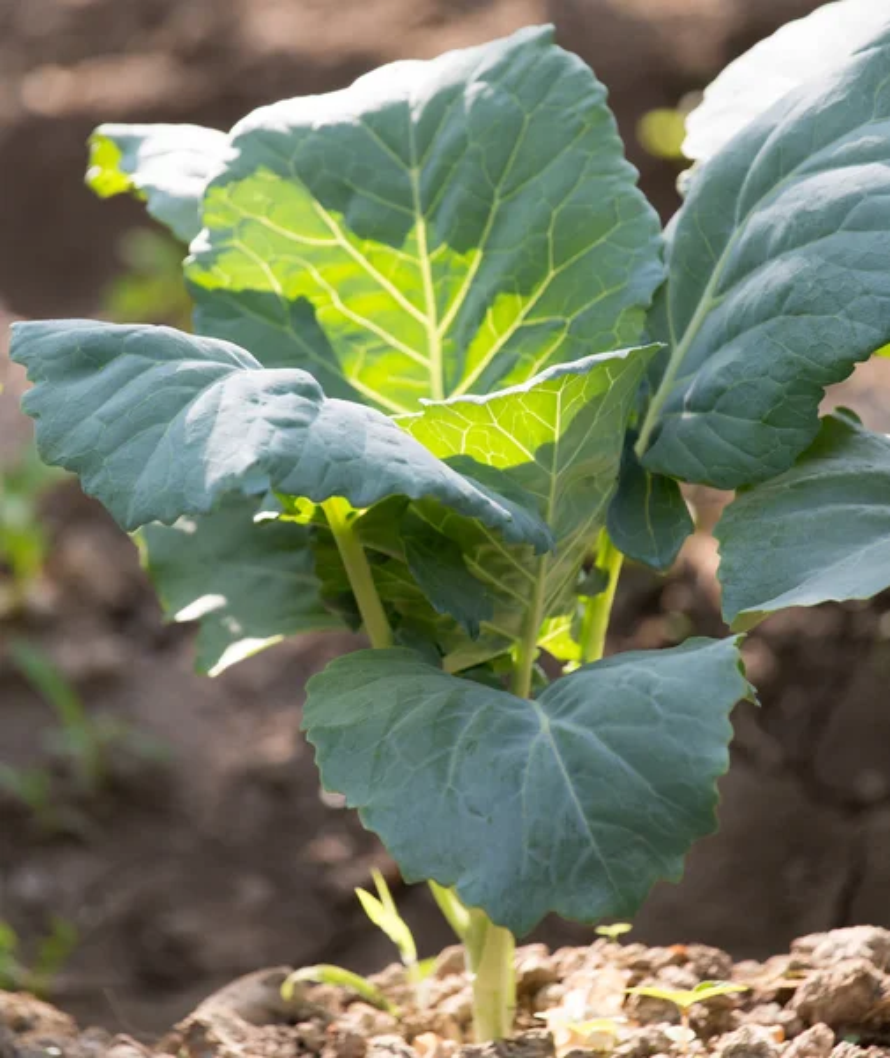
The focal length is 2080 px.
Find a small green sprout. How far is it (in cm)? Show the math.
Position in the image: (688, 1004)
Edge pixels: (630, 993), (746, 988)
Span in the image = √((746 - 630)² + (993 - 988)²) = 116 px
Real span ≈ 2.7 cm
Distance from the camera = focal length × real span / span in the image = 2080 × 2.7 / 116 = 48.4 cm
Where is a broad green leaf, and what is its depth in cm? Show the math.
Position in the image: (219, 427)
Edge pixels: (13, 353), (547, 533)
Span in the image = √((547 - 13)² + (533 - 353)²) = 564 px
Real span ≈ 11.6 cm
Distance from the camera = focal length × real span / span in the image = 2080 × 11.6 / 564 = 42.8 cm
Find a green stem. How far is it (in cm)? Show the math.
Position in the image: (358, 572)
Edge pixels: (332, 496), (385, 649)
Span in the image = √((385 - 332)² + (649 - 496)²) = 162 px
Real span ≈ 3.8 cm
Distance from the camera = focal length × real span / span in the image = 2080 × 3.8 / 162 = 48.8 cm
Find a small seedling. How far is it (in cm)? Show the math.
Position in the image: (393, 928)
Edge pixels: (372, 870), (423, 979)
Span in the image = √((423 - 372)² + (979 - 870)²) = 120 px
Real span ≈ 3.1 cm
Distance from the camera = focal length × real span / span in the image = 2080 × 3.1 / 120 = 53.7 cm
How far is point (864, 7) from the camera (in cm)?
52.0
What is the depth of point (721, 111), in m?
0.538
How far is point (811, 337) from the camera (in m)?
0.471
